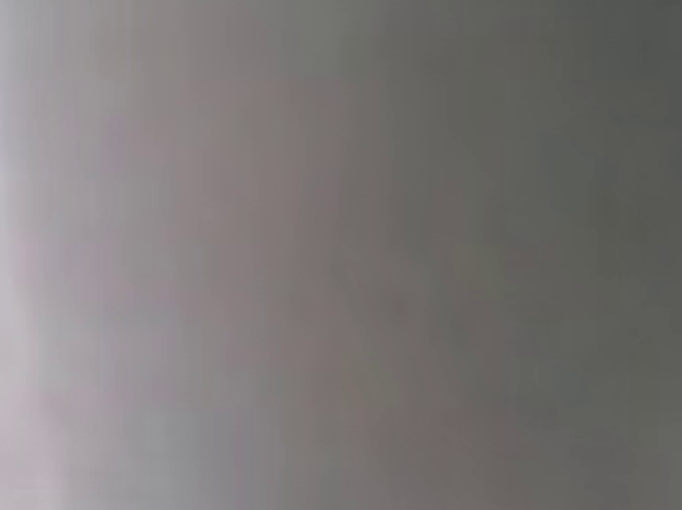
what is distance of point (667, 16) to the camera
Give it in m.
0.041 m

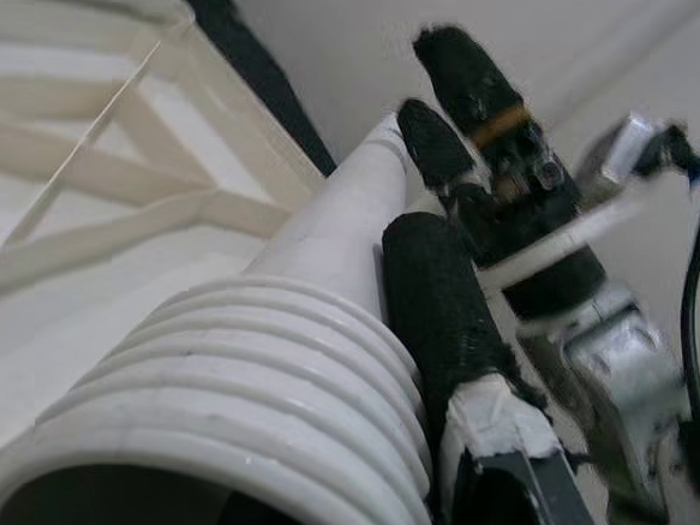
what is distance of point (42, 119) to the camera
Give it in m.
0.286 m

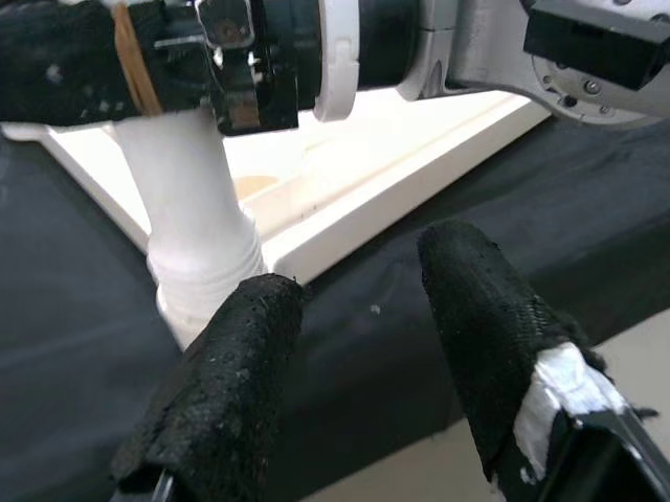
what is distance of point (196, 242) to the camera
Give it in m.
0.159 m

